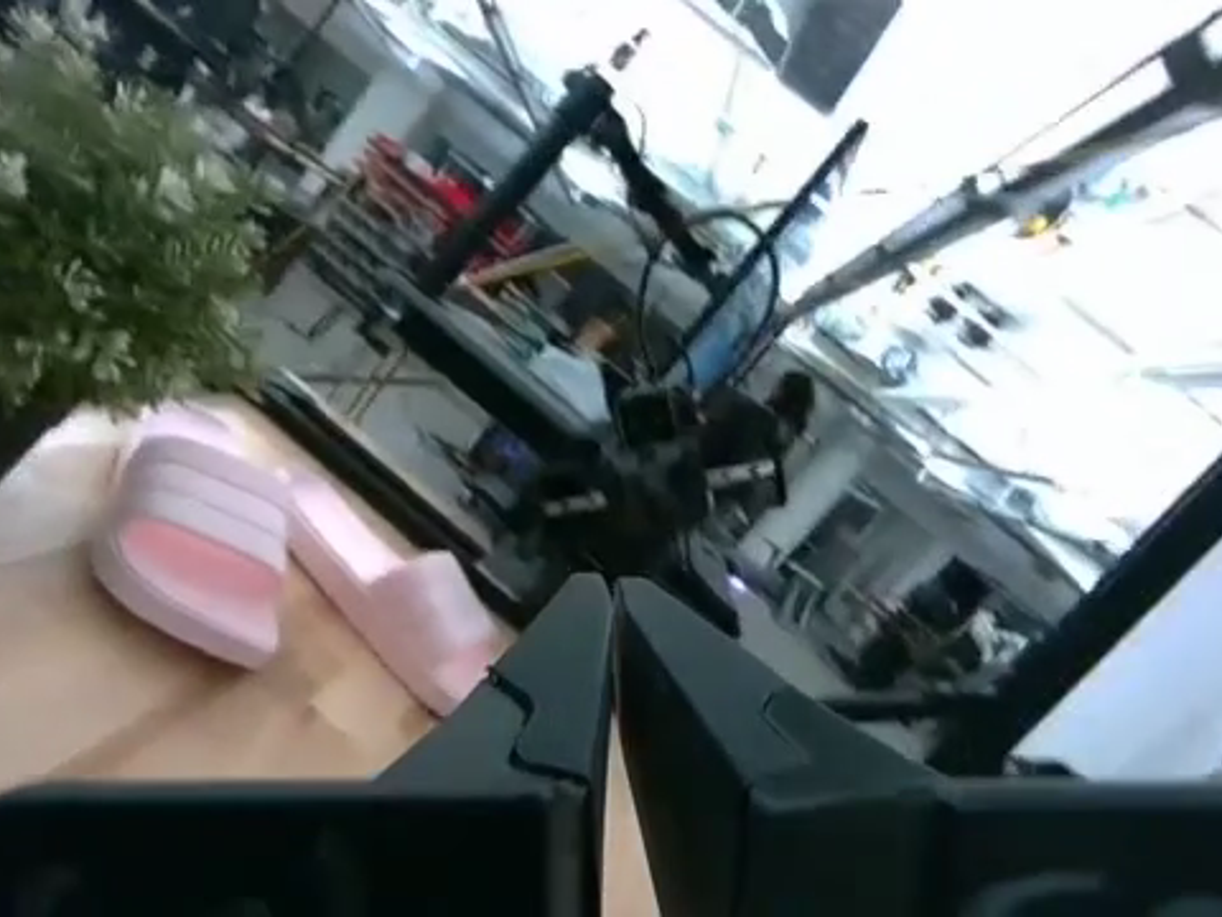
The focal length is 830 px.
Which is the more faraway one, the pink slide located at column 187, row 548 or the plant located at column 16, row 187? the pink slide
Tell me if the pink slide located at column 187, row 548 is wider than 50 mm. yes
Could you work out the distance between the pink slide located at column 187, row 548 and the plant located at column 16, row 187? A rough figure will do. 20 cm
